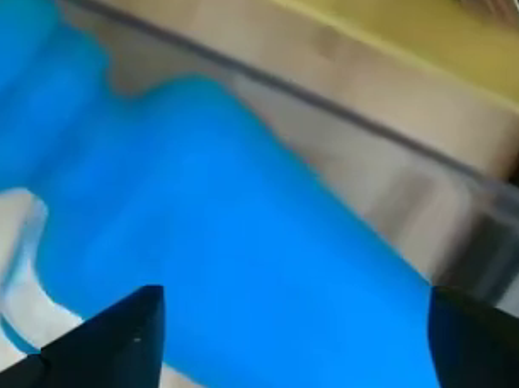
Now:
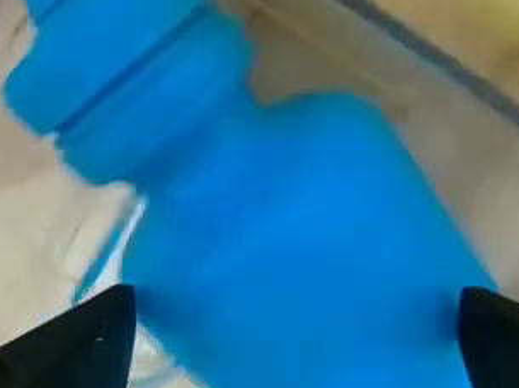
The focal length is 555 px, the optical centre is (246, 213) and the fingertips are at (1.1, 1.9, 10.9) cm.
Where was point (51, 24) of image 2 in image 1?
out of view
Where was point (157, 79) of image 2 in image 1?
[31, 95]
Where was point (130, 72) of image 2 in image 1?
[6, 93]
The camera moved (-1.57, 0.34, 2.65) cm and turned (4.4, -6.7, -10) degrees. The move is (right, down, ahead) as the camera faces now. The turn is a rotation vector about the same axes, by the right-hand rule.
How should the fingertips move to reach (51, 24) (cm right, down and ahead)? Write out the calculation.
Same point in image 1: out of view, so can't triangulate
Depth ≈ 9.5 cm
Right of the camera = (x − centre x) × depth ÷ focal length = (51 − 246) × 9.5 ÷ 555 = -3.3 cm
Down from the camera = (y − centre y) × depth ÷ focal length = (24 − 213) × 9.5 ÷ 555 = -3.2 cm
From the fingertips = (right, down, depth) − fingertips = (-3.3, -3.2, 9.5) − (1.1, 1.9, 10.9) = (-4.4, -5.1, -1.4) cm
If I closed now, would that point be between the fingertips? no
